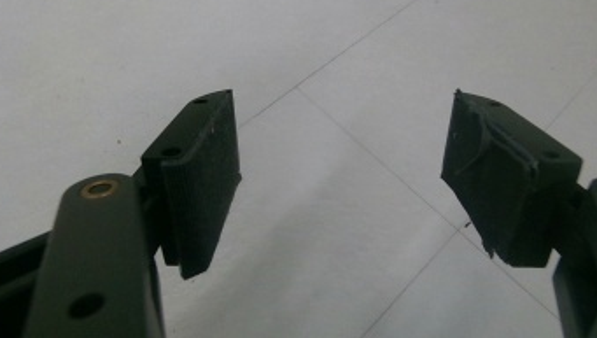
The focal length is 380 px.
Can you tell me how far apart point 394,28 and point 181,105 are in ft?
0.370

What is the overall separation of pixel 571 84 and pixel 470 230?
3.64 inches

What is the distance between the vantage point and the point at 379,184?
0.503 ft

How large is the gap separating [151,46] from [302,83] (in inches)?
3.08

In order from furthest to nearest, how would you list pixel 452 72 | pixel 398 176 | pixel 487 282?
pixel 452 72 > pixel 398 176 > pixel 487 282

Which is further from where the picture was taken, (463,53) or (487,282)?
(463,53)

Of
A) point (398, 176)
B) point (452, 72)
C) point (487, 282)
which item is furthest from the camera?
point (452, 72)

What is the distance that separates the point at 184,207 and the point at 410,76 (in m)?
0.134

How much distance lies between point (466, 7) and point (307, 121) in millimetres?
110

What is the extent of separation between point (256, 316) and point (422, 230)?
6.9 centimetres

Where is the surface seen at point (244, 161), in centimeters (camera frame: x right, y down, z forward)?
(-2.2, -0.3, 16.0)

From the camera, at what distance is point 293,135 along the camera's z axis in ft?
0.541

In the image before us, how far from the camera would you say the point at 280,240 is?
144 mm

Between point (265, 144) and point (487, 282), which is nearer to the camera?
point (487, 282)

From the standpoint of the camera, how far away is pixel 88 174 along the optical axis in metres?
0.159

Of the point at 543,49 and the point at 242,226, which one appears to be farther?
the point at 543,49

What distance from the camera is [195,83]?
17.9 centimetres

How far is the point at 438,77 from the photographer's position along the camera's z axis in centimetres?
17.6

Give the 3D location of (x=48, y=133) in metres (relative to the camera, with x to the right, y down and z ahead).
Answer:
(-0.107, -0.015, 0.167)

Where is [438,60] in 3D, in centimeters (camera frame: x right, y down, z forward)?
(6.9, -5.3, 18.1)

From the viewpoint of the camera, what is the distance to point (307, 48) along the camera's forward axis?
0.187m

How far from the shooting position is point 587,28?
0.185 meters

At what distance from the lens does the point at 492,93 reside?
0.170 metres
